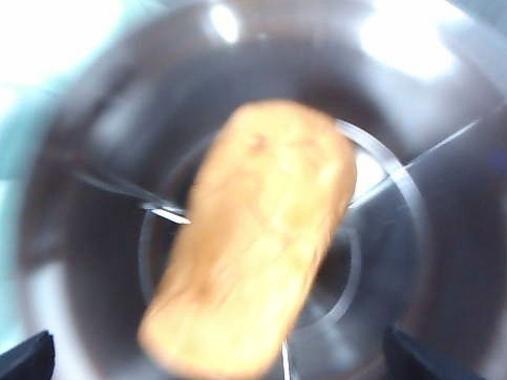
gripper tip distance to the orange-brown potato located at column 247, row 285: 0.8 in
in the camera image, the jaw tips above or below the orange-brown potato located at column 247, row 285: below
